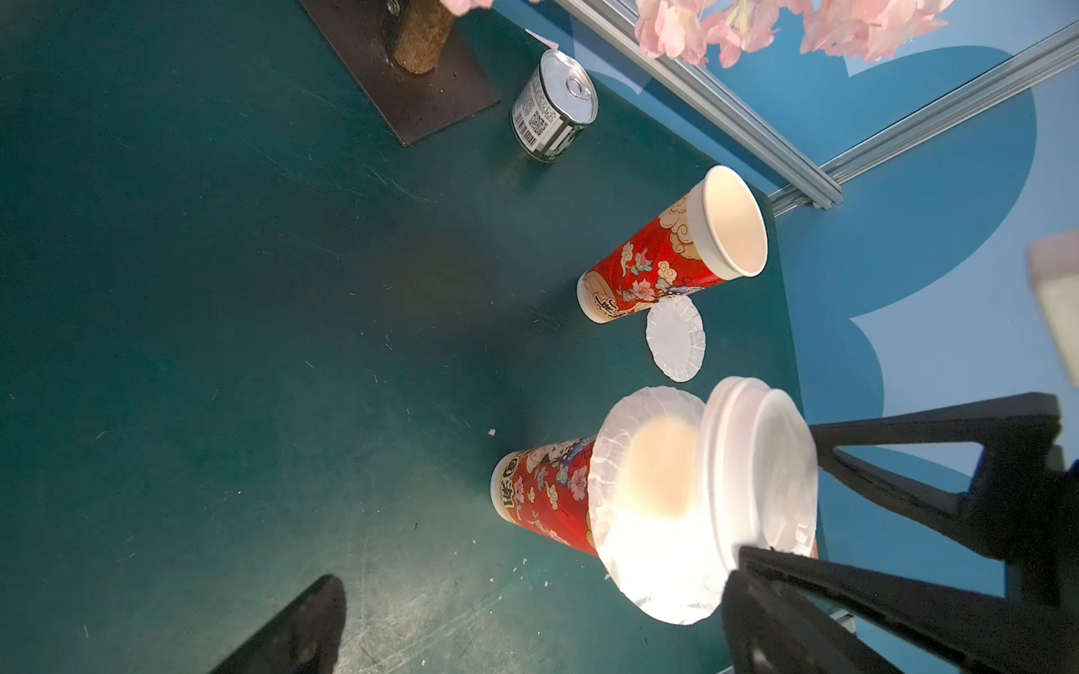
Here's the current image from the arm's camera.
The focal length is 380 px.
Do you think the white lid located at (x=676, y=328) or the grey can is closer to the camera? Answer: The grey can.
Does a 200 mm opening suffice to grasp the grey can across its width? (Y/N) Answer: Y.
